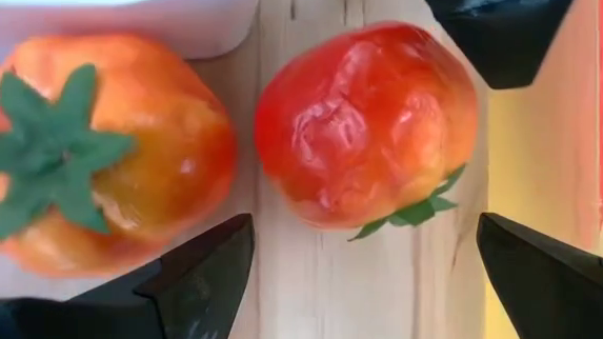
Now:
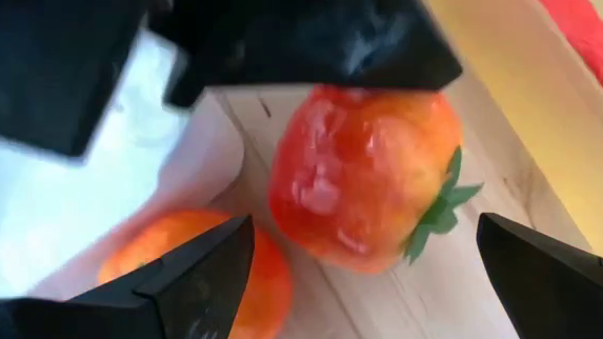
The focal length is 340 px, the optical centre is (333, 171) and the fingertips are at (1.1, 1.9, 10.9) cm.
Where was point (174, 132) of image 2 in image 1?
out of view
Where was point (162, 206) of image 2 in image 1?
[140, 21]
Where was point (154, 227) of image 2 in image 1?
[119, 36]
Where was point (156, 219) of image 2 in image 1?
[125, 30]
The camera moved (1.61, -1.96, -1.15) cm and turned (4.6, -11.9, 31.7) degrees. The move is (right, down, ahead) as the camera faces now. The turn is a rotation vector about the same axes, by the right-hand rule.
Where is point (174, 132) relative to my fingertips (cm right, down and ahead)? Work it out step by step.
In image 1: out of view, so can't triangulate
Depth ≈ 17.1 cm
Right of the camera = (x − centre x) × depth ÷ focal length = (174 − 333) × 17.1 ÷ 340 = -8.0 cm
Down from the camera = (y − centre y) × depth ÷ focal length = (132 − 171) × 17.1 ÷ 340 = -2.0 cm
From the fingertips = (right, down, depth) − fingertips = (-8.0, -2.0, 17.1) − (1.1, 1.9, 10.9) = (-9.1, -3.9, 6.2) cm
Between the fingers? no
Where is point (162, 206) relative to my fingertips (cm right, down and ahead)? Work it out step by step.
In image 1: (140, 21)
Lens distortion: small
With the camera's turn undone = (140, 21) rotated by (-4.6, 11.9, -31.7) degrees = (189, 155)
Parallax in y = 155 − 206 = -51 px
Pixels from centre = 155 − 171 = -16 px
Depth = (focal length × move down − pixels from centre × move ahead) ÷ parallax = (340 × (-1.96) − (-16) × (-1.15)) ÷ (-51) = (-666.4 − 18.4) ÷ (-51) = -684.8 ÷ (-51) = 13.4 cm
Right of the camera = (x − centre x) × depth ÷ focal length = (162 − 333) × 13.4 ÷ 340 = -6.7 cm
Down from the camera = (y − centre y) × depth ÷ focal length = (206 − 171) × 13.4 ÷ 340 = 1.4 cm
From the fingertips = (right, down, depth) − fingertips = (-6.7, 1.4, 13.4) − (1.1, 1.9, 10.9) = (-7.8, -0.5, 2.5) cm
Between the fingers? no
